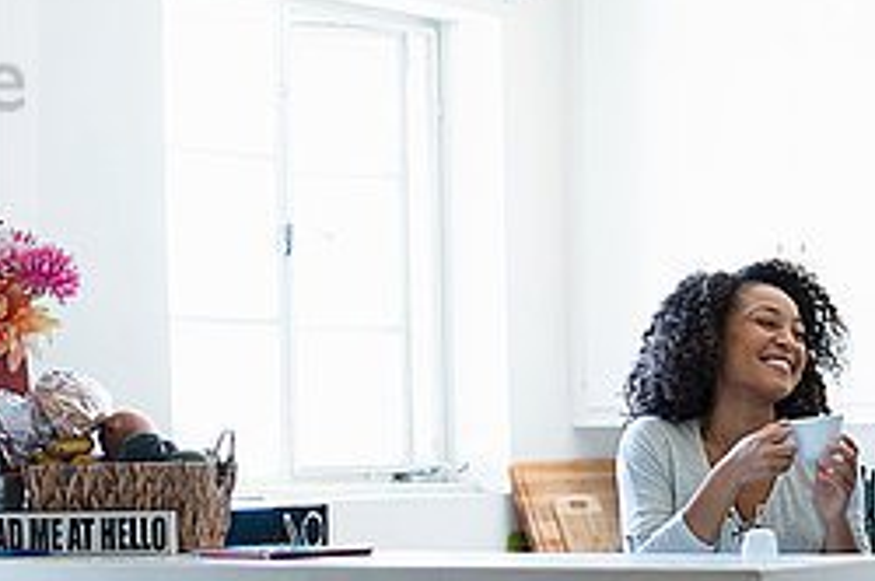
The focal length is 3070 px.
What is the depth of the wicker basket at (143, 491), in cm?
440.2
